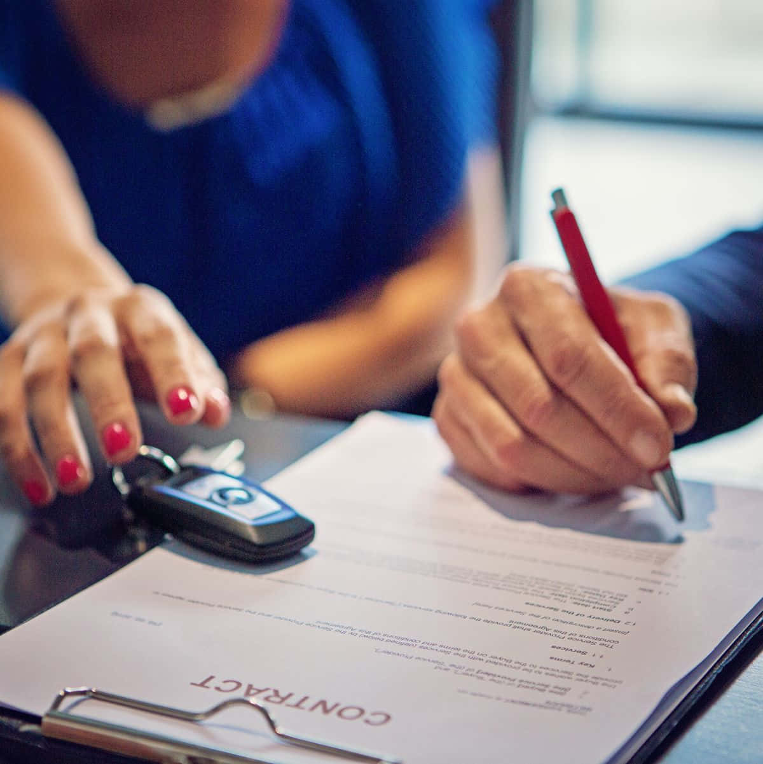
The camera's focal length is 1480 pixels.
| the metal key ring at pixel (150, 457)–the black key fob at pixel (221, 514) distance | 5.9 centimeters |
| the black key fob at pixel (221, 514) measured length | 7.3 centimeters |
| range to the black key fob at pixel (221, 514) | 53.0 centimeters |
